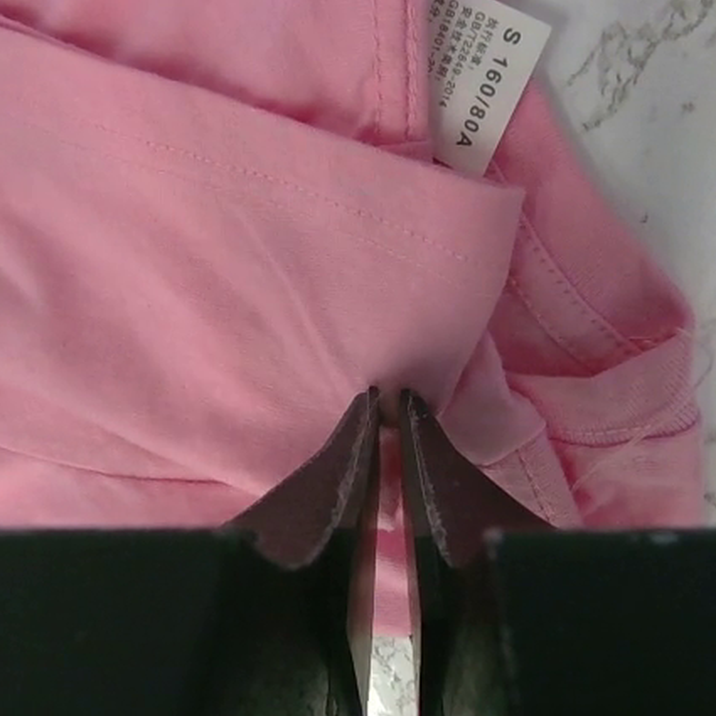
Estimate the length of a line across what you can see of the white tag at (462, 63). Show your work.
Real span ≈ 2.6 cm
Edges: (431, 132), (492, 0)
Span in the image = √((492 - 431)² + (132 - 0)²) = 145 px
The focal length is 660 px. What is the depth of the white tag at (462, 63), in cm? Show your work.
Distance from the camera = focal length · real span / span in the image = 660 · 2.6 / 145 = 11.8 cm
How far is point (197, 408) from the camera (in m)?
0.162
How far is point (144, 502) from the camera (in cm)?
18.5
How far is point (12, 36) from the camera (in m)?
0.145
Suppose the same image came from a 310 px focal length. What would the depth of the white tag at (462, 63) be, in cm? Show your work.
Distance from the camera = focal length · real span / span in the image = 310 · 2.6 / 145 = 5.6 cm
